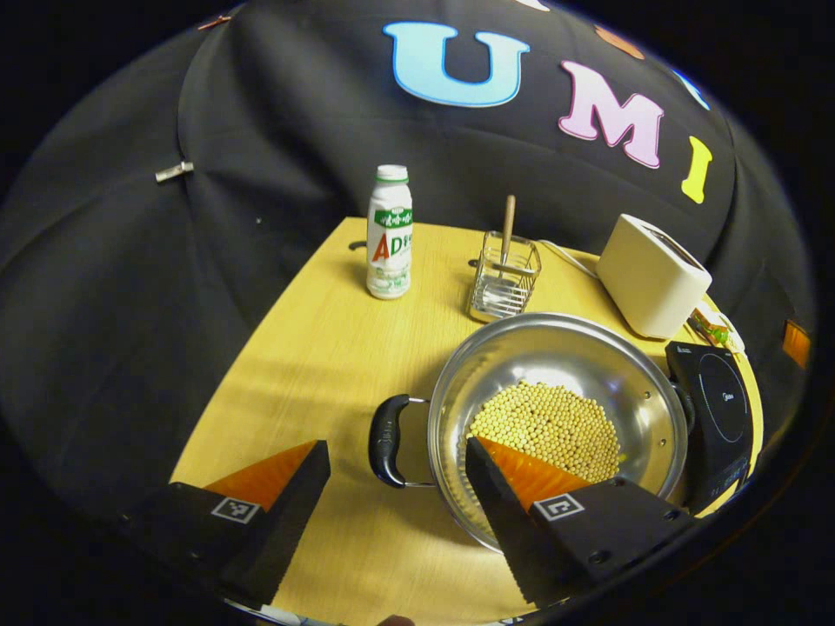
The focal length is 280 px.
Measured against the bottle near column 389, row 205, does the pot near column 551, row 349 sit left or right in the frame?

right

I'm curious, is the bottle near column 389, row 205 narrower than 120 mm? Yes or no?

yes

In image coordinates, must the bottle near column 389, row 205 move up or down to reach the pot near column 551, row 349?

down

